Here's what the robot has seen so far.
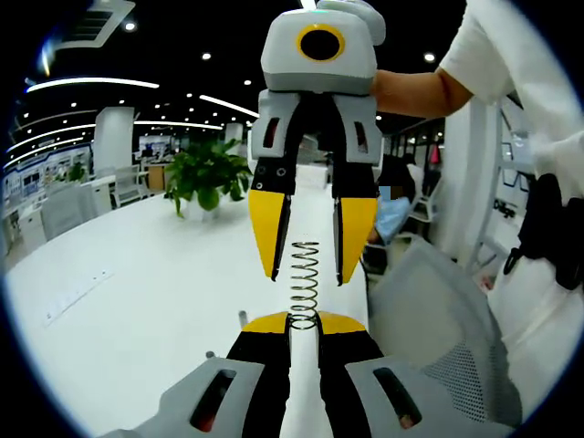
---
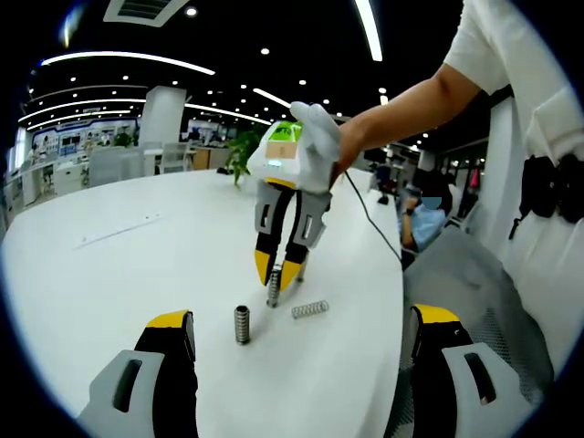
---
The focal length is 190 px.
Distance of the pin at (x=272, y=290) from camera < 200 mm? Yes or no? No.
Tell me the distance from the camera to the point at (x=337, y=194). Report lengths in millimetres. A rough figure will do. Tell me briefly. Somewhere near 1100 mm.
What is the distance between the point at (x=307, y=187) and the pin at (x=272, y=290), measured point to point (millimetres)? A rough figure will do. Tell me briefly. Best guess: 146 mm.
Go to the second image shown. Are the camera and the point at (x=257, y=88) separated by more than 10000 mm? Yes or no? No.
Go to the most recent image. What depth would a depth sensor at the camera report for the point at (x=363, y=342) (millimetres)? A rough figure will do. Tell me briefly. It's roughly 213 mm from the lens.
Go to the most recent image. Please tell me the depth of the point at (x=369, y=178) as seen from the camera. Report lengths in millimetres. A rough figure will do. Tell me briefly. Maybe 1526 mm.
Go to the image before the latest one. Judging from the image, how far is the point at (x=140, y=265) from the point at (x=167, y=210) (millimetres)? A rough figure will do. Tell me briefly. About 479 mm apart.
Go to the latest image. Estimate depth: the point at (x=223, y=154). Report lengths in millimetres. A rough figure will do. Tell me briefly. 4348 mm from the camera.
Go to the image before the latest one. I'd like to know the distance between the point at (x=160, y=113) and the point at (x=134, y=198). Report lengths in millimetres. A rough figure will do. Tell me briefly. My estimate is 4285 mm.
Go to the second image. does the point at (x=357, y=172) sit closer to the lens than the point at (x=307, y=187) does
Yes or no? No.
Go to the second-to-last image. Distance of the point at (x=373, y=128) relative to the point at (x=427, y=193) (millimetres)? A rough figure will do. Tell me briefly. Roughly 2777 mm in a straight line.
